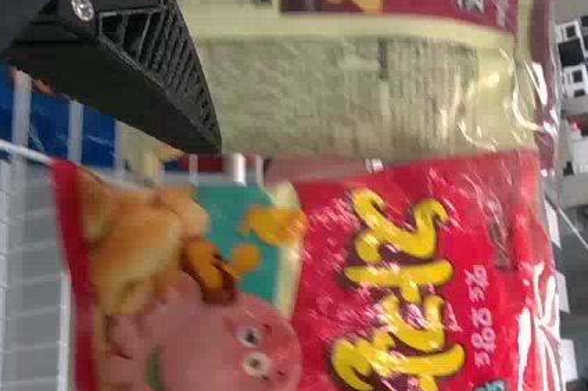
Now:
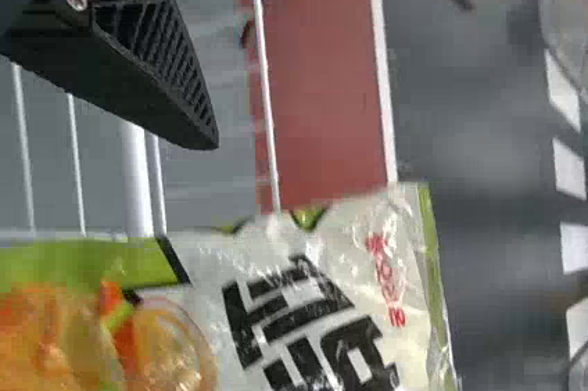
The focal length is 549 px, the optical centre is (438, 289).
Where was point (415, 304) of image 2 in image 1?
out of view
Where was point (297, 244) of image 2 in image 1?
out of view
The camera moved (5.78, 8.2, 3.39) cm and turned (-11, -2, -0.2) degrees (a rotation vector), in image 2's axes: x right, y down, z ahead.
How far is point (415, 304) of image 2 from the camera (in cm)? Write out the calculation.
Same point in image 1: out of view, so can't triangulate
Estimated depth ≈ 23.6 cm
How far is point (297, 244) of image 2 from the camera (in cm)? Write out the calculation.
Same point in image 1: out of view, so can't triangulate
Estimated depth ≈ 22.9 cm
